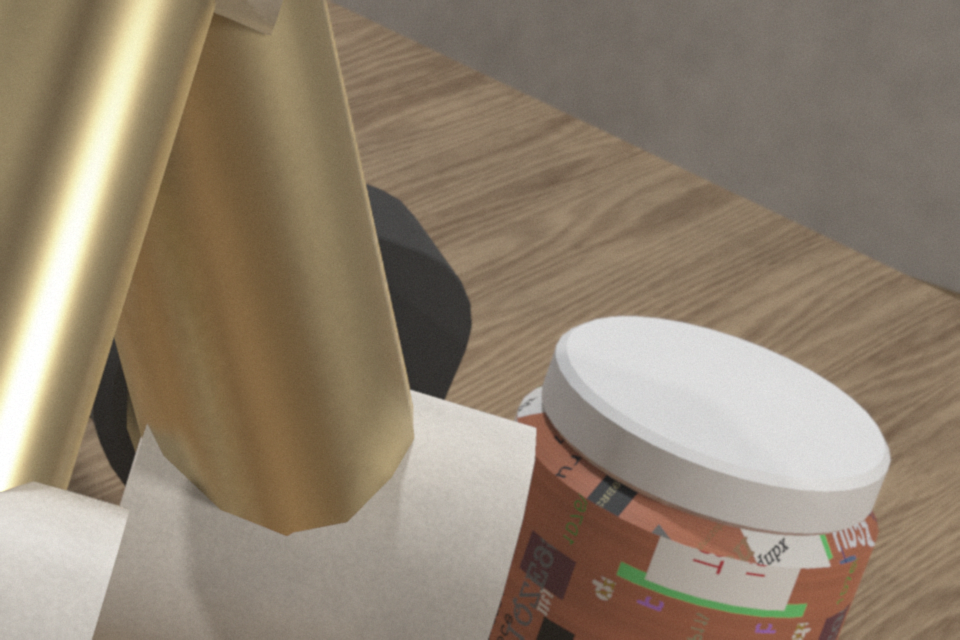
The distance from the camera to the jar located at (689, 492) is 0.830 m.
The distance from the camera to the surface at (822, 502) is 0.837 m.
The distance from the camera to the surface at (66, 74) is 0.463 m.
The distance from the camera to the surface at (629, 372) is 0.859 m.
The distance from the camera to the surface at (671, 336) is 0.888 m.
The distance from the camera to the surface at (836, 368) is 1.232 m.
The surface at (911, 165) is at a depth of 4.032 m.
